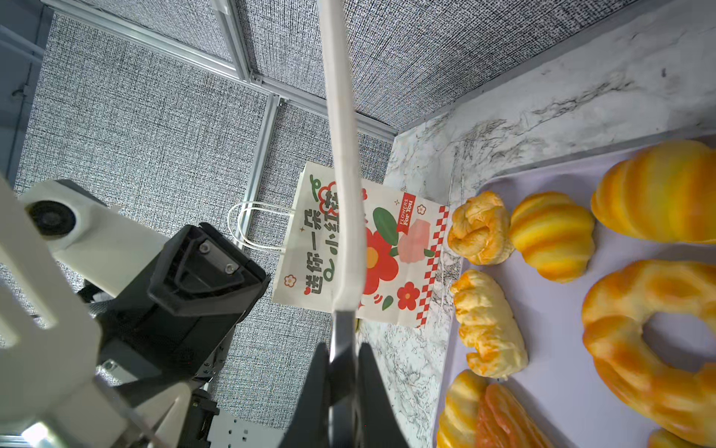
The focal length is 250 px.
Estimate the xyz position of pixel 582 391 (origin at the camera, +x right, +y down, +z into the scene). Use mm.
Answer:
(206, 143, 220)

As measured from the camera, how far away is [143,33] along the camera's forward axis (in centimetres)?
64.3

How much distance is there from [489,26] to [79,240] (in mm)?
494

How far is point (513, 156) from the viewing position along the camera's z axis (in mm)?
351

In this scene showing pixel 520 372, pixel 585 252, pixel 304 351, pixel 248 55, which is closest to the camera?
pixel 585 252

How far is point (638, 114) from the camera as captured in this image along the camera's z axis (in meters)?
0.229

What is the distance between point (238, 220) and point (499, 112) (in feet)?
2.259

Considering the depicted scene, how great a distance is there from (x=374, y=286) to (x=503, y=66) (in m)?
0.404

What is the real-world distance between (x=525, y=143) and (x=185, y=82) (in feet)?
2.712

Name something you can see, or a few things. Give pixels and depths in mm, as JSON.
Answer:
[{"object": "white flowered paper bag", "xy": [388, 255], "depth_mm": 427}]

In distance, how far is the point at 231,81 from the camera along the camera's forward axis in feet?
2.387

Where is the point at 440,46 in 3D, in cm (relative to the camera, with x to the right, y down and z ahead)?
(15.1, -26.1, 41.1)

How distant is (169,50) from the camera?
2.174 feet

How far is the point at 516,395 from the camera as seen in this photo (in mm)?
272

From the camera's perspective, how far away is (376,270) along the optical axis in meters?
0.422

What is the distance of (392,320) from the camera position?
0.435m

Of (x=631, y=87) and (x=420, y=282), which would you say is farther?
(x=420, y=282)

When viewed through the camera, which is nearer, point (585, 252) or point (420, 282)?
point (585, 252)
